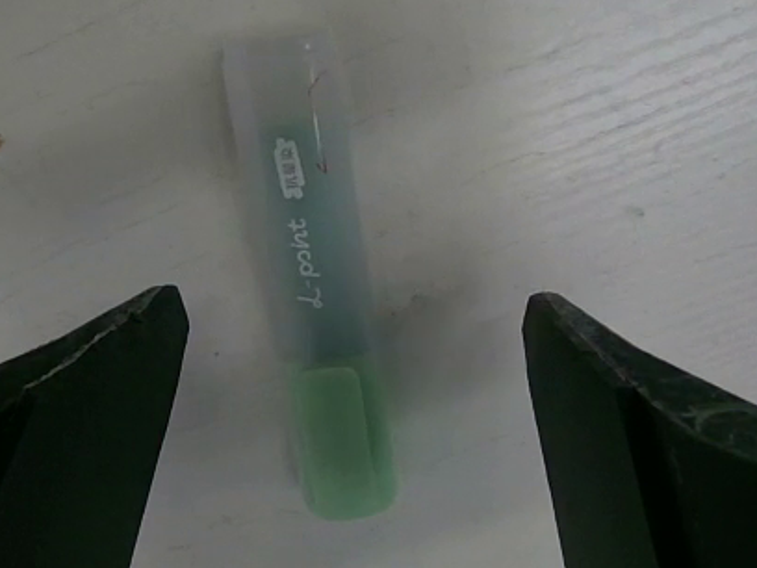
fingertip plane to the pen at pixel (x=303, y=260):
1.3 cm
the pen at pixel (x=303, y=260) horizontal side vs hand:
left
